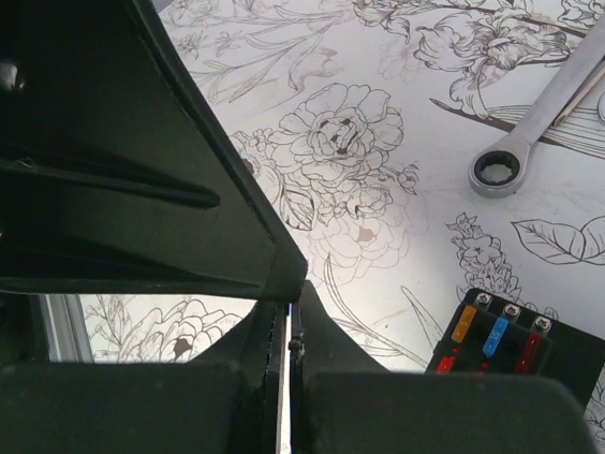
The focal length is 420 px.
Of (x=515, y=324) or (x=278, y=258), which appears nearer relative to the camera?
(x=278, y=258)

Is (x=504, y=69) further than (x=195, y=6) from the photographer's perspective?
No

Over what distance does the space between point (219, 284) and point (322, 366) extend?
43 millimetres

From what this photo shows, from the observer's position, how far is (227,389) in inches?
1.25

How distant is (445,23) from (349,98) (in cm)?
10.0

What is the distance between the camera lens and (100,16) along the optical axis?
0.084 metres

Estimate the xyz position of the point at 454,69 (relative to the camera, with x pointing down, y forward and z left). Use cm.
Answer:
(-12.1, 32.8, -11.6)

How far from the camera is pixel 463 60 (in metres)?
0.328

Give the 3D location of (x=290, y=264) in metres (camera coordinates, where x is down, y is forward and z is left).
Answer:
(0.010, 0.117, 0.003)

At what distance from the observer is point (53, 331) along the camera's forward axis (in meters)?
0.356

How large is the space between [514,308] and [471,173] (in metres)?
0.090

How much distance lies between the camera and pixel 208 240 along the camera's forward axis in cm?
10.6

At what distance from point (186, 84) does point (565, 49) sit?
308 millimetres

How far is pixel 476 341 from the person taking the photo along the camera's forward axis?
8.44 inches

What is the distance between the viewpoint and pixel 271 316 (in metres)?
0.105

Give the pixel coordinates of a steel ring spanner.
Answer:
(547, 119)

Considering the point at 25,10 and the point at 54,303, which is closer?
the point at 25,10

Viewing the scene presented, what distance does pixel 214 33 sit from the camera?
1.570 ft
